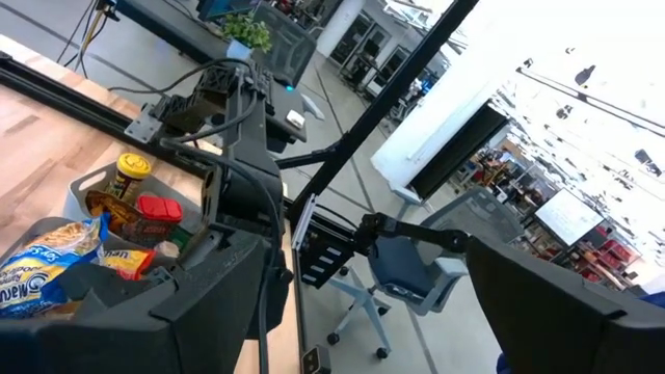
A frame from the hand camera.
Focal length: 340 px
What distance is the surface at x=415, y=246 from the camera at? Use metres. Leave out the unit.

2.25

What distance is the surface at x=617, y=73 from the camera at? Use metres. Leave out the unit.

3.67

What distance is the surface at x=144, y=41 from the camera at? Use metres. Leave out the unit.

3.20

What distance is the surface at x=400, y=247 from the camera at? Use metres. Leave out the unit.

2.09

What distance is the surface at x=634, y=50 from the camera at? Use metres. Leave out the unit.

3.49

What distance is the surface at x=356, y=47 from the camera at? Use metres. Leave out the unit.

5.98

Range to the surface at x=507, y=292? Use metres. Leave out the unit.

0.09

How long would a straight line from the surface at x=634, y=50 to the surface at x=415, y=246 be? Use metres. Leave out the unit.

3.41

